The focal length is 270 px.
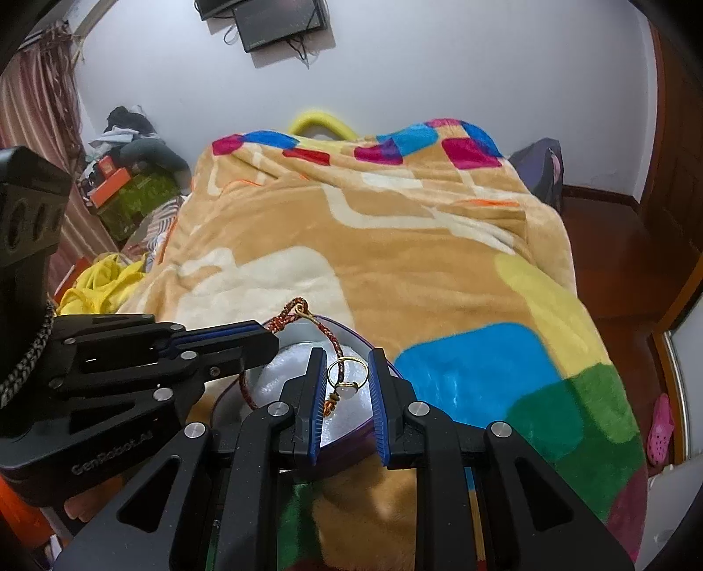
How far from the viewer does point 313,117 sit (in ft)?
3.63

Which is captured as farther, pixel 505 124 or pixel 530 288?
pixel 505 124

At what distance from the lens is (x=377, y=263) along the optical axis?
229 millimetres

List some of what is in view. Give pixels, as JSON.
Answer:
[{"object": "wooden floor", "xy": [615, 245]}, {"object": "gold ring", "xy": [349, 374]}]

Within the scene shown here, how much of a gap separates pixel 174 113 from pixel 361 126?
3.660 feet

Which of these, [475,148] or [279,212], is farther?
[475,148]

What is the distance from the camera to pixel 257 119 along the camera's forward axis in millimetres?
1164

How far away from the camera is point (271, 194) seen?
12.15 inches

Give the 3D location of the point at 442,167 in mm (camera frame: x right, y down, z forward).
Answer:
(201, -247, 482)

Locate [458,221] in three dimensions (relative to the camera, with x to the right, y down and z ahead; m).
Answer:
(0.136, -0.080, 0.289)

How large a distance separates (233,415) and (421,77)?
133.7 cm

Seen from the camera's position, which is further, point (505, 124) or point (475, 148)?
point (505, 124)

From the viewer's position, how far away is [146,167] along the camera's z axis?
46.90 inches

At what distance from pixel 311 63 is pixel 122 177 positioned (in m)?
1.16

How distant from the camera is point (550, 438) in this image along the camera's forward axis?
0.10 metres

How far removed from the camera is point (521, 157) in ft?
3.11

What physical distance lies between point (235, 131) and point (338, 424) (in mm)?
1560

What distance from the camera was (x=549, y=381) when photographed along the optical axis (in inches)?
4.88
